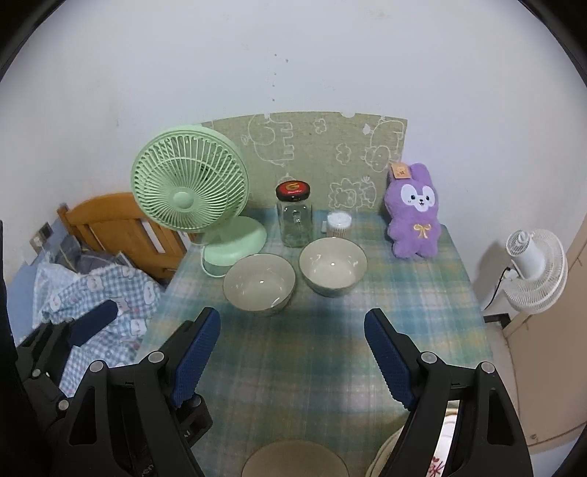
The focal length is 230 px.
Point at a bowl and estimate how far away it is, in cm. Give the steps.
Location: (333, 264)
Opposite edges: (305, 279), (362, 250)
Size in pixels = sqrt((362 - 305)^2 + (279 - 250)^2) = 64 px
True size: about 11.9 cm
Depth = focal length * true size / size in pixels = 230 * 11.9 / 64 = 42.8 cm
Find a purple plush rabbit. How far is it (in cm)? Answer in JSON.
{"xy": [414, 230], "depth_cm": 44.1}
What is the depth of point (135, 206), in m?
0.631
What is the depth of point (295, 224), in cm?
46.2
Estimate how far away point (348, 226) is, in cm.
47.1
